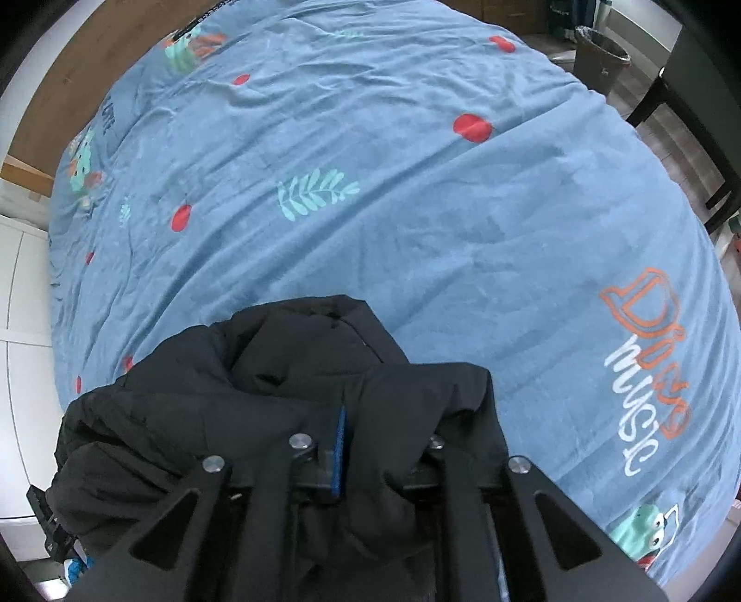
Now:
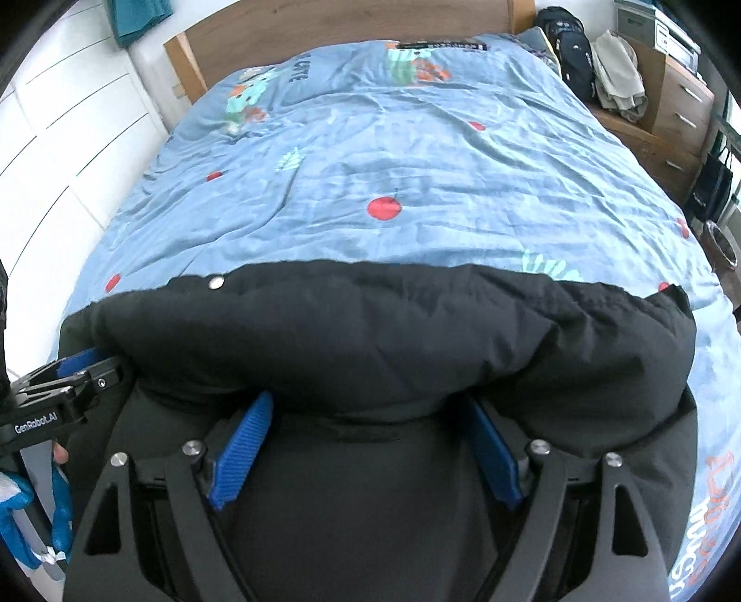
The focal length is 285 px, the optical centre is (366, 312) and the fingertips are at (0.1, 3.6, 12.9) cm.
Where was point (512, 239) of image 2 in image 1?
[268, 180]
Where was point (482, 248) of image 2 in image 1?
[241, 209]
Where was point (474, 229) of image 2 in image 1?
[238, 192]
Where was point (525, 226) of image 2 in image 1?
[280, 158]
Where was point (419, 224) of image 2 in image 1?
[200, 219]
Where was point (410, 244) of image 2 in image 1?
[197, 241]
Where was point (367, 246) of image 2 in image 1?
[176, 260]
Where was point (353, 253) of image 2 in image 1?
[171, 272]
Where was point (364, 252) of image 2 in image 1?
[175, 267]
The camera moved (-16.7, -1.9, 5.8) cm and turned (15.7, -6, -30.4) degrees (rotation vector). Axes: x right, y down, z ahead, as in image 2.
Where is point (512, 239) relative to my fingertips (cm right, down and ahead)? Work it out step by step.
Match in image 1: (268, 180)
Lens distortion: too large to triangulate
Estimated depth ≈ 26.7 cm
Right of the camera ≈ 15.6 cm
Down from the camera ≈ -7.8 cm
From the fingertips = (right, down, depth) − fingertips = (15.6, -7.8, 26.7) − (0.1, 3.6, 12.9) = (15.5, -11.4, 13.8) cm
Between the fingers? no
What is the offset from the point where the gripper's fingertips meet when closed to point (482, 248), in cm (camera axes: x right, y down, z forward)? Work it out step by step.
Match in image 1: (241, 209)
Lens distortion: too large to triangulate
Estimated depth ≈ 26.5 cm
Right of the camera ≈ 11.7 cm
Down from the camera ≈ -6.4 cm
From the fingertips = (right, down, depth) − fingertips = (11.7, -6.4, 26.5) − (0.1, 3.6, 12.9) = (11.6, -10.0, 13.6) cm
Between the fingers? no
